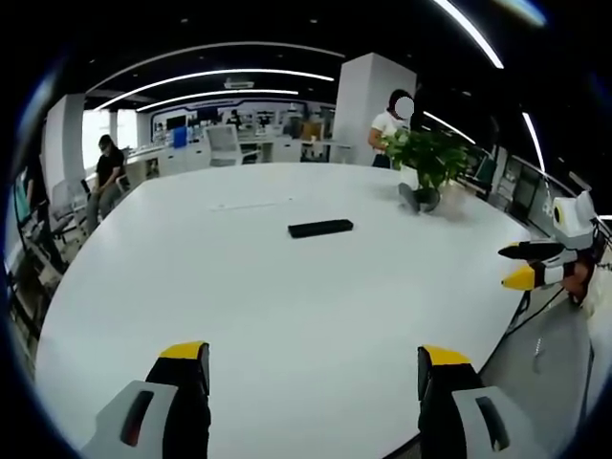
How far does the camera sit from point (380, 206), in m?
Looks like 0.618 metres.
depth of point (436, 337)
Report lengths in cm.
I'd estimate 22.9 centimetres.
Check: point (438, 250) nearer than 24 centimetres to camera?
No.
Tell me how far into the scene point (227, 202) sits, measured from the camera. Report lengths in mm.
539 millimetres.
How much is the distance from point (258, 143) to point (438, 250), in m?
roughly 2.385 metres
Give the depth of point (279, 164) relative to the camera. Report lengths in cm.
99.2 centimetres or so.
